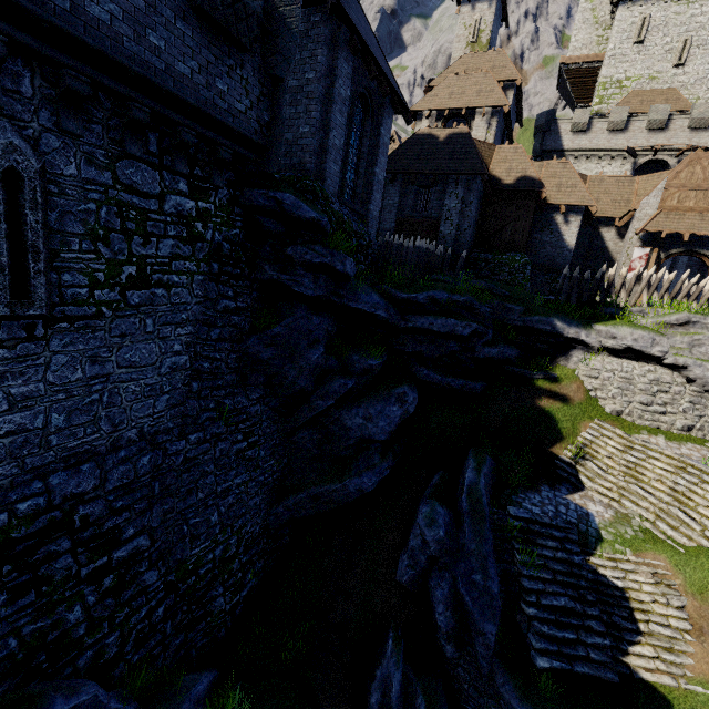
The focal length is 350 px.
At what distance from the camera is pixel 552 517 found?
11828mm

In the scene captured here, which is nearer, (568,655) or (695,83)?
(568,655)

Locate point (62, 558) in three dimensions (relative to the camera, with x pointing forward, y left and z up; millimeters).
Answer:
(6680, 5500, -3851)

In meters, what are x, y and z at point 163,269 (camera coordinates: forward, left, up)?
(7.74, 4.17, 1.85)

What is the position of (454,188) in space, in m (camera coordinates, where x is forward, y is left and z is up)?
(20.45, -5.78, 9.56)

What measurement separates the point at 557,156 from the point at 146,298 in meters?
41.7

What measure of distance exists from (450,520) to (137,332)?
32.9 ft

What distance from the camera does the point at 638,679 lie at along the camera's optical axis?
29.5 feet

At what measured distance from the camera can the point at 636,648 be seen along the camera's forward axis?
9383 millimetres

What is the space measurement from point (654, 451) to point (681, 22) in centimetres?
4519

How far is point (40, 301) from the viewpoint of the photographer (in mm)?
5805

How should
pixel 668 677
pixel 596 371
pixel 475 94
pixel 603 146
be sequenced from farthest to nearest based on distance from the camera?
pixel 603 146
pixel 475 94
pixel 596 371
pixel 668 677

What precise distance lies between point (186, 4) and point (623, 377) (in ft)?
63.9

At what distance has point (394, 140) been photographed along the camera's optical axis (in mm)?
50031

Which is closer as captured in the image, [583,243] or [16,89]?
[16,89]

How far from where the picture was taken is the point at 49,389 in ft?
20.7

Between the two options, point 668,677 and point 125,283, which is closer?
point 125,283

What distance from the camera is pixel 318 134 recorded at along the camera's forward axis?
37.0 feet

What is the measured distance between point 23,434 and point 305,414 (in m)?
7.31

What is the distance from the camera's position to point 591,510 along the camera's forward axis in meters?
12.4

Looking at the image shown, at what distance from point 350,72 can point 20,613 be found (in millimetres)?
15986

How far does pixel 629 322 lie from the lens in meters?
16.4

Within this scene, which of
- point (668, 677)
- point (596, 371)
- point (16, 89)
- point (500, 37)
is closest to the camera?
point (16, 89)
